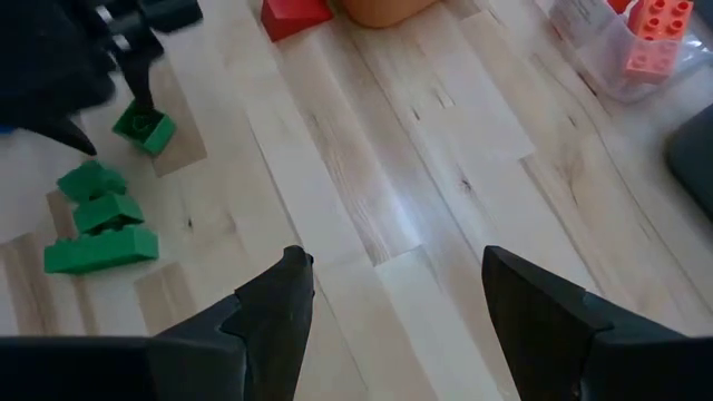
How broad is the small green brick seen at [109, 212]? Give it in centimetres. 2.4
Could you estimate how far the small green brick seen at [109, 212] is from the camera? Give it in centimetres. 26.7
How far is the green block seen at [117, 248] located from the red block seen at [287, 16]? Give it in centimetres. 24.2
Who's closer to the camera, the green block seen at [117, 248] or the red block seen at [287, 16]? green block
